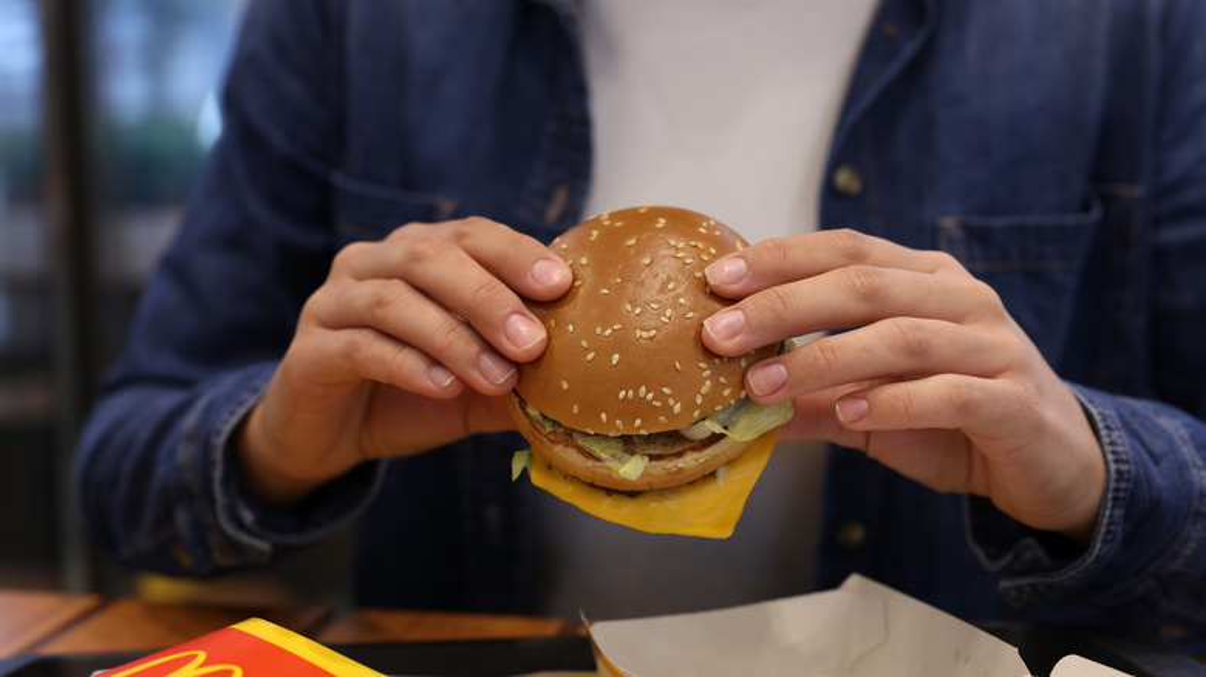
What depth does the camera see the hamburger near column 642, row 371 at, in cm?

42.4 cm

I'm curious how wide the hamburger near column 642, row 371 is. Measure in cm.

10.9 cm

Estimate how far from the lens the burger patty near column 636, row 442 is. Measure in cm.

44.4 cm

Can you measure the hamburger near column 642, row 371 to the bottom bun near column 659, row 452, in cm?

3.4 cm

